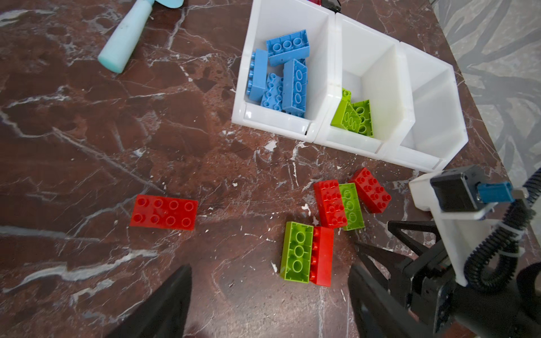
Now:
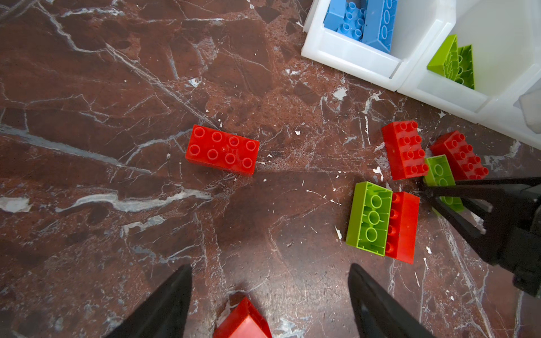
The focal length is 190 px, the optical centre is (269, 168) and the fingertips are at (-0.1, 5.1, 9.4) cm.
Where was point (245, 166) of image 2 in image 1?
[184, 225]
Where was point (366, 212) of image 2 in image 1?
[293, 247]
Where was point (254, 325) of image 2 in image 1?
out of view
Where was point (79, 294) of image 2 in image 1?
out of view
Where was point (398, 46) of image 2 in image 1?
[310, 108]
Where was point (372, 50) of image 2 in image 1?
[287, 116]
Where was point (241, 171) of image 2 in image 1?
[182, 229]
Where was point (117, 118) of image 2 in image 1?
[65, 195]
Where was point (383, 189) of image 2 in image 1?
[305, 225]
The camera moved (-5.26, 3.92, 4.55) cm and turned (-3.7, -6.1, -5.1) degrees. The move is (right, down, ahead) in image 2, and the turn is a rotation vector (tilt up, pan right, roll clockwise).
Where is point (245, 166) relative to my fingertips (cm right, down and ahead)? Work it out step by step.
Same point in image 1: (184, 225)
Lens distortion: small
Without the rotation = (184, 225) rotated by (3.7, 6.1, 5.1) degrees = (204, 203)
Parallax in x = 204 - 245 = -41 px
Pixels from centre = 204 - 269 = -65 px
Depth = (focal length · move right - pixels from centre · move ahead) / parallax = (190 · (-5.26) - (-65) · 4.55) / (-41) = (-999.4 - (-295.75)) / (-41) = -703.65 / (-41) = 17.2 cm
Right of the camera = (x - centre x) · depth / focal length = (245 - 269) · 17.2 / 190 = -2.2 cm
Down from the camera = (y - centre y) · depth / focal length = (166 - 168) · 17.2 / 190 = -0.2 cm
Offset = (right, down, depth) - fingertips = (-2.2, -0.2, 17.2) - (-0.1, 5.1, 9.4) = (-2.1, -5.3, 7.8) cm
Between the fingers? no
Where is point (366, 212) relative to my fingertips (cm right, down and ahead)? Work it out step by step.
Same point in image 1: (293, 247)
Lens distortion: small
Without the rotation = (293, 247) rotated by (3.7, 6.1, 5.1) degrees = (306, 237)
Parallax in x = 306 - 366 = -60 px
Pixels from centre = 306 - 269 = 37 px
Depth = (focal length · move right - pixels from centre · move ahead) / parallax = (190 · (-5.26) - 37 · 4.55) / (-60) = (-999.4 - 168.35) / (-60) = -1167.75 / (-60) = 19.5 cm
Right of the camera ≈ 10.0 cm
Down from the camera ≈ 4.2 cm
Offset = (right, down, depth) - fingertips = (10.0, 4.2, 19.5) - (-0.1, 5.1, 9.4) = (10.1, -0.9, 10.1) cm
Between the fingers? no
